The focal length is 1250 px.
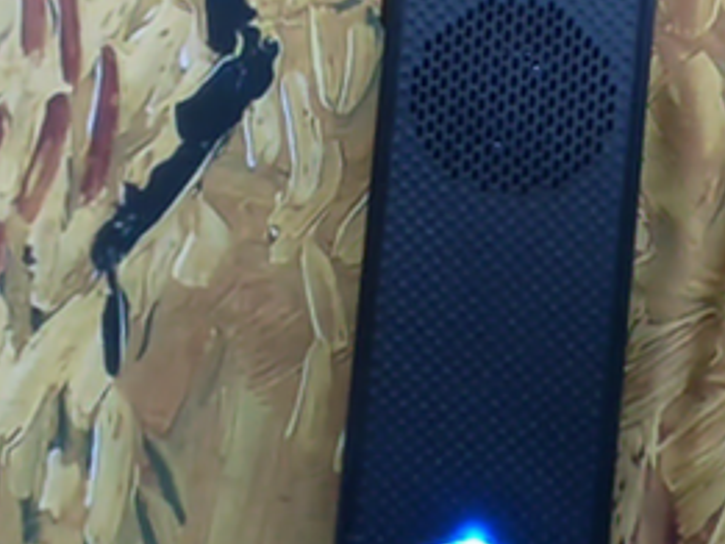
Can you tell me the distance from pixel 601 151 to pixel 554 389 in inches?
2.06

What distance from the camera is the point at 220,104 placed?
0.323 meters

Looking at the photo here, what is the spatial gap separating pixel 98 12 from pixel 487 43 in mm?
110

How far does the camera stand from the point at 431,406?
26.6 centimetres

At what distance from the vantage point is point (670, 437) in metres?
0.318

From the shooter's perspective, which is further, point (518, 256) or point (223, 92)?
point (223, 92)

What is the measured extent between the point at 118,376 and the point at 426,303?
93mm

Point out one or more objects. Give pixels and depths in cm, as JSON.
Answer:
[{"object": "speaker", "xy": [493, 242], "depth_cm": 26.6}]

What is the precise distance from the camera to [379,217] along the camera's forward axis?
0.268m

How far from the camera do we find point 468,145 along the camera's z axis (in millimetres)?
267

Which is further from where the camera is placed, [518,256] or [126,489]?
[126,489]

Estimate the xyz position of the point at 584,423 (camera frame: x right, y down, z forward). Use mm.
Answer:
(47, 32, 265)

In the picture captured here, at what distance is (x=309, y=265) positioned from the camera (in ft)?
1.053

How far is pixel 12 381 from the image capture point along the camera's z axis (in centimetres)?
32.0

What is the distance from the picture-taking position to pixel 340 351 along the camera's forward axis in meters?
0.320

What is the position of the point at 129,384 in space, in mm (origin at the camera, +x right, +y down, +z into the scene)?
(-58, 28, 319)

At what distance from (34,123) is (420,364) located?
0.124 meters
